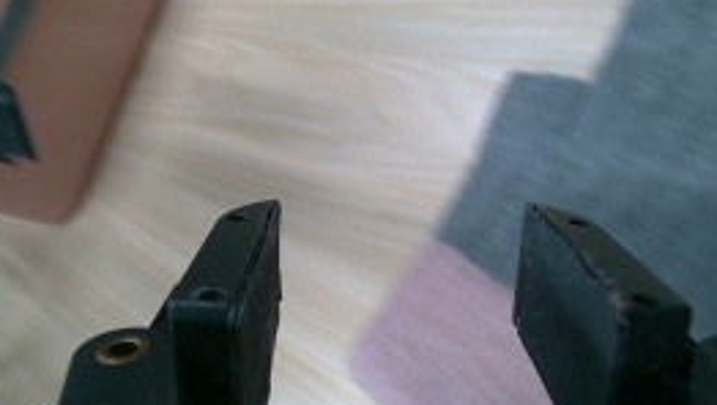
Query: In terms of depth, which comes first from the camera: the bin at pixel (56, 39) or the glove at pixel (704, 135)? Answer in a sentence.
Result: The glove is in front.
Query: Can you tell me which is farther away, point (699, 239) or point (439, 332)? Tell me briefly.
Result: Point (439, 332).
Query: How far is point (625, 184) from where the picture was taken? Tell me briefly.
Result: Looks like 6.5 in.
